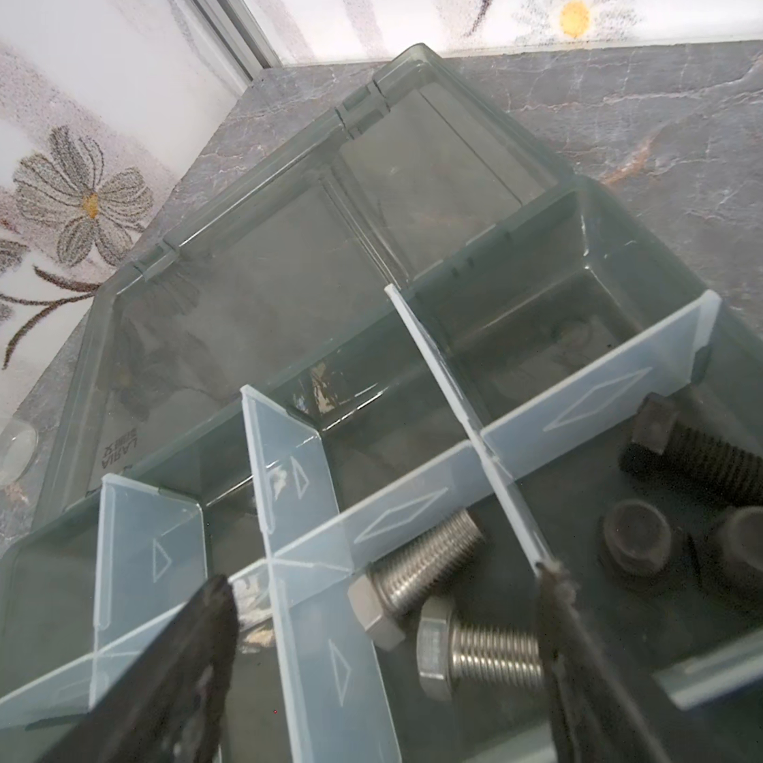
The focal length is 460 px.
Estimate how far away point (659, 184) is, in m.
0.204
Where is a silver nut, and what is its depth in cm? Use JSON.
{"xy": [381, 625], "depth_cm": 15.0}
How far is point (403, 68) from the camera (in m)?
0.322
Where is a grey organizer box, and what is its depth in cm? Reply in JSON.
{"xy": [490, 324], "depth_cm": 20.3}
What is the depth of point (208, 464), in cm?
21.2
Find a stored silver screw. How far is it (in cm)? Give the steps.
Pixel: (403, 577)
Edges: (361, 623), (481, 531)
Size in the image = √((481 − 361)² + (623 − 531)²) = 151 px
Actual size ≈ 4.9 cm
Distance from the camera = focal length × actual size / size in the image = 460 × 4.9 / 151 = 14.9 cm
